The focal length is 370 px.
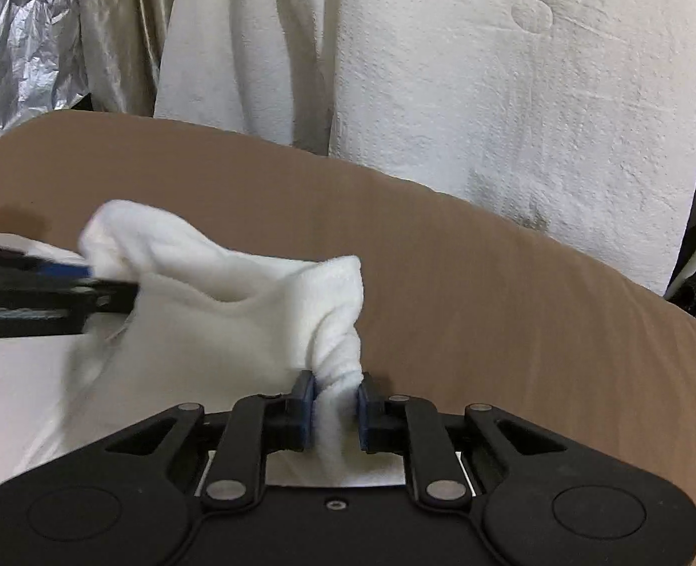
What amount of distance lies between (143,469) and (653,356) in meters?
0.263

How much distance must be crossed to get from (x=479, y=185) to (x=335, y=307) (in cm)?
33.7

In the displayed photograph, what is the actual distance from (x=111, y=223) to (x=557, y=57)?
1.486 feet

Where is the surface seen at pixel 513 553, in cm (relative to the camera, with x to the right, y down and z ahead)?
(2.4, 3.8, 3.9)

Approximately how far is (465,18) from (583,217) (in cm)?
27.5

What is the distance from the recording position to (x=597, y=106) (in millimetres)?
333

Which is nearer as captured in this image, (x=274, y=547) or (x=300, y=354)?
(x=274, y=547)

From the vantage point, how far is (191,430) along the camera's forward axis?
0.074 m

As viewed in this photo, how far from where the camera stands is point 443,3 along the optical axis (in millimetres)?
310

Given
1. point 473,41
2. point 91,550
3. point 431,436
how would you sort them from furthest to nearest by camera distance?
point 473,41, point 431,436, point 91,550

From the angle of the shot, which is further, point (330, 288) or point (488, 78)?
point (488, 78)

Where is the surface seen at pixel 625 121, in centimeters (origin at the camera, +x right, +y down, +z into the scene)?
(33.5, -20.0, 32.8)

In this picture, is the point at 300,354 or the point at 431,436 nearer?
the point at 431,436

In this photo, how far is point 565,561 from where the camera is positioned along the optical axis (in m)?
0.035

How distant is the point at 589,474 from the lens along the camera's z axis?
0.176 ft

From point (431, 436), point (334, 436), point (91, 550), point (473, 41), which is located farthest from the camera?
point (473, 41)

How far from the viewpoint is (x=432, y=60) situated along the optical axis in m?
0.348

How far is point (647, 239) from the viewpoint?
1.255ft

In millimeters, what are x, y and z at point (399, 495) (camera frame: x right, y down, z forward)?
(9, 36, 57)

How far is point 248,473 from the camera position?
6.0cm

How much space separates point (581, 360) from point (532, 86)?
1.076ft

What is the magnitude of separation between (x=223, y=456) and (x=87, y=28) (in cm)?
93.5

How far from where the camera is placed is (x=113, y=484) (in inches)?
1.95
